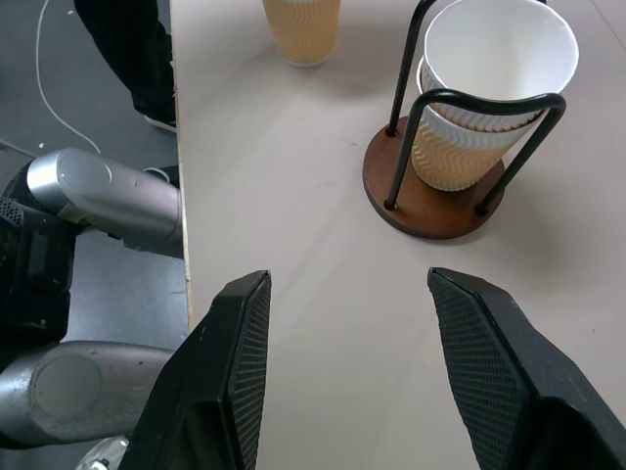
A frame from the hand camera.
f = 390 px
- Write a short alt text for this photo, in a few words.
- Robot gripper near paper cups on a table
- How far from the camera would you say the surface at 96,222 is? Reply in plain English.
- The distance from the camera to the surface at 96,222 is 41.3 cm.
- What depth would a depth sensor at the camera report for the surface at 353,328? Reply in plain English.
- Relative to the camera, the surface at 353,328 sits at a depth of 25.9 cm.
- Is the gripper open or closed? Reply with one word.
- Open
- What depth would a depth sensor at the camera report for the surface at 105,208? Reply in plain English.
- By my estimate, the surface at 105,208 is 40.8 cm from the camera.
- The surface at 477,170 or the holder @ 429,196: which one is nearer the camera? Reply in plain English.
- Of the surface at 477,170 and the holder @ 429,196, the one in front from the camera's view is the surface at 477,170.
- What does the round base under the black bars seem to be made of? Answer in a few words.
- Brown wood
